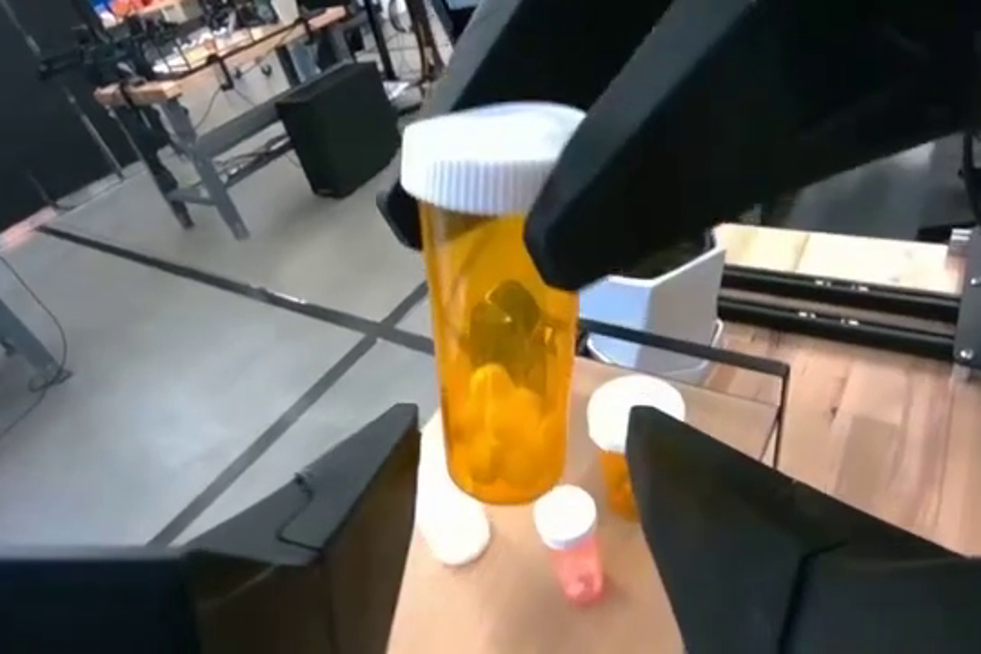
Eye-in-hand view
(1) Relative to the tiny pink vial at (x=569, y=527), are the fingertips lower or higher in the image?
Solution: Higher.
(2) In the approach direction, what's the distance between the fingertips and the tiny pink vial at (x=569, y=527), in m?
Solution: 0.109m.
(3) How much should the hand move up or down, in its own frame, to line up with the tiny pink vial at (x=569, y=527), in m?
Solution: Down by 0.107m.
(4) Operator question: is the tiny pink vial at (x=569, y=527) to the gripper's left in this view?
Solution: Nope.
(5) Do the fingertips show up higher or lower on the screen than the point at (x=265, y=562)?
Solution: Higher.
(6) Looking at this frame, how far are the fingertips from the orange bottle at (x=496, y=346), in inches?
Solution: 0.8in.
